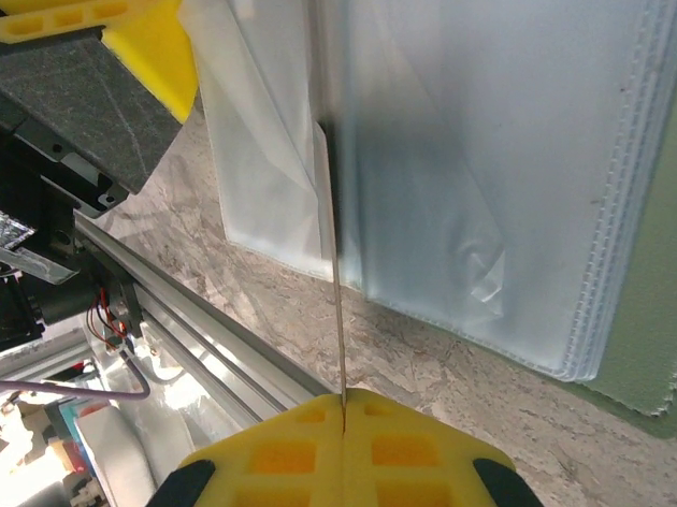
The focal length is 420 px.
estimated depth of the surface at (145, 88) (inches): 5.2
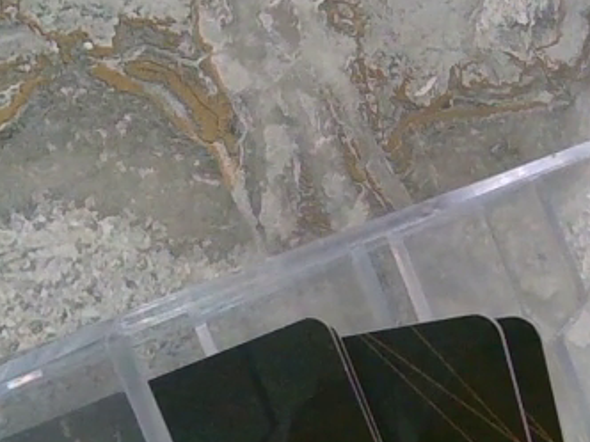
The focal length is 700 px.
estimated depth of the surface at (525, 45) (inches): 8.2
